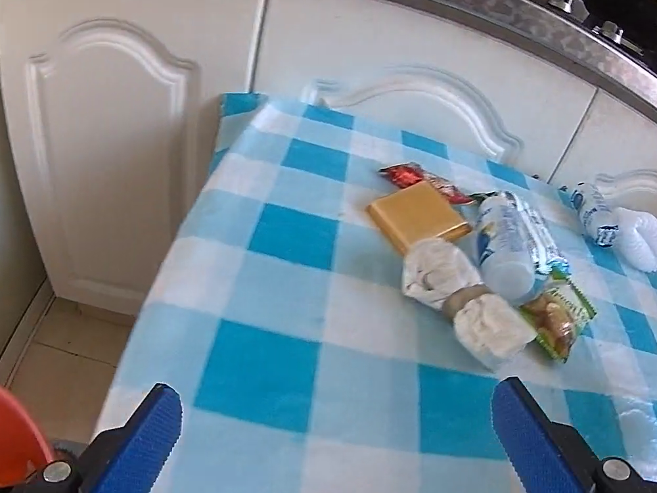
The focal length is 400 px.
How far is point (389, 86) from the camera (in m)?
0.423
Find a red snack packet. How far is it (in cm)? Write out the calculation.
Pixel: (401, 175)
Endpoints: (382, 168), (465, 193)
Size in pixels = sqrt((465 - 382)**2 + (193 - 168)**2) = 87 px
Real size ~ 8.1 cm
Depth = focal length * real size / size in pixels = 400 * 8.1 / 87 = 37.2 cm
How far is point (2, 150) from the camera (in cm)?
52.4
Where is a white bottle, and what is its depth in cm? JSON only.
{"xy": [504, 256], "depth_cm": 26.3}
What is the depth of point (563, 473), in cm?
6.8
